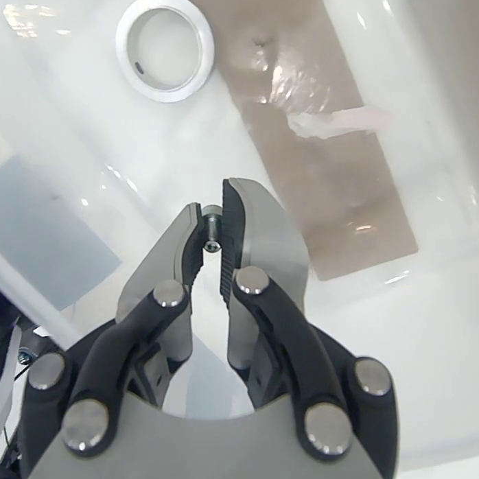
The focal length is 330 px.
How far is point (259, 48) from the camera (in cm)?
16.3
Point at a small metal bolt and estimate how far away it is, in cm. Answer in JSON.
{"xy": [211, 232], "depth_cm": 12.2}
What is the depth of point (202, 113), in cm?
18.2
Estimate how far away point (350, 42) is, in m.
0.155
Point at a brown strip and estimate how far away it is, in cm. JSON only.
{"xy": [295, 82], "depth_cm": 16.7}
